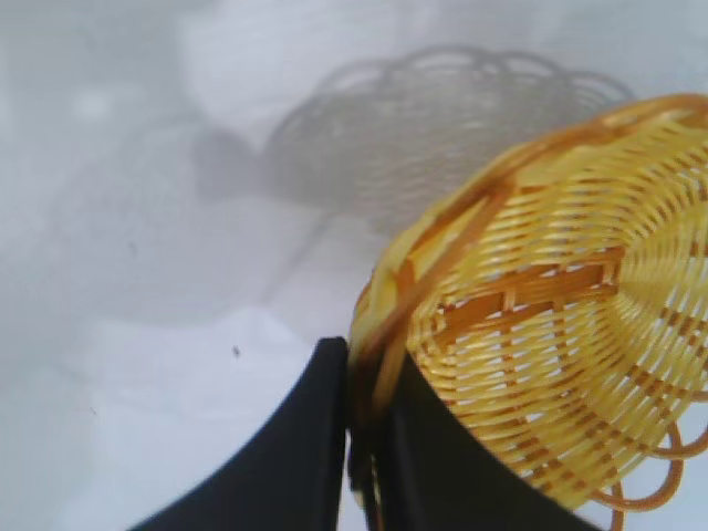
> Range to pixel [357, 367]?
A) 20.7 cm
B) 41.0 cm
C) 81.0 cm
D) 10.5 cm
D
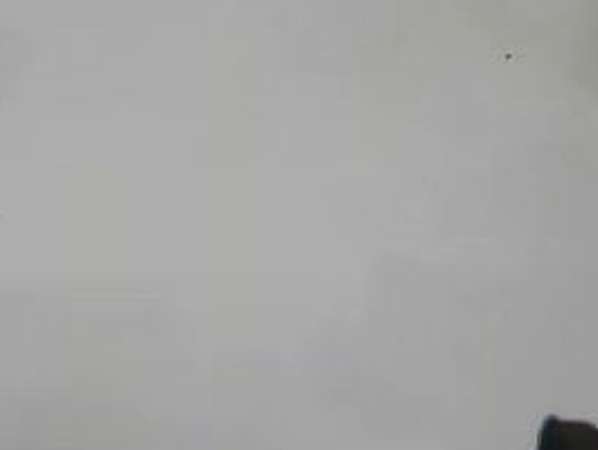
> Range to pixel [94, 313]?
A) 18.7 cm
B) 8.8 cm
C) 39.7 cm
C
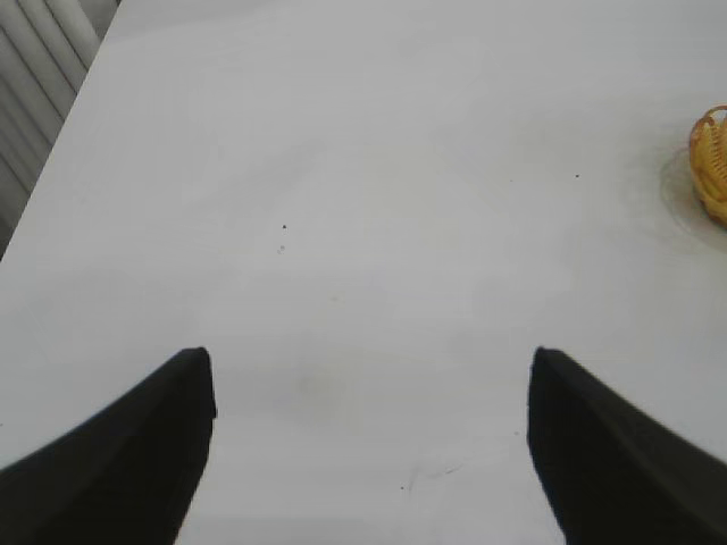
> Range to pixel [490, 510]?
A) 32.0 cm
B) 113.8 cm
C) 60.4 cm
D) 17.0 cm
A
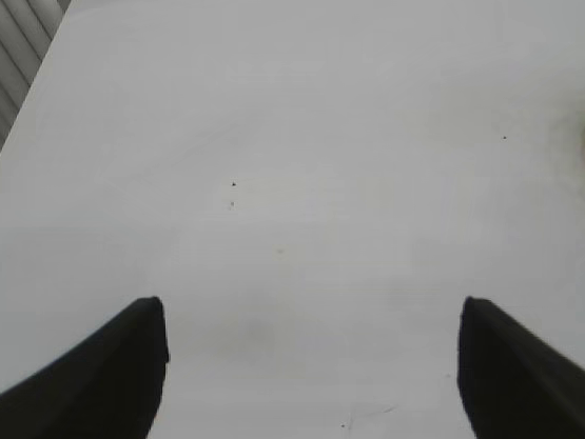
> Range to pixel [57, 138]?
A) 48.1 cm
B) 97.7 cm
A
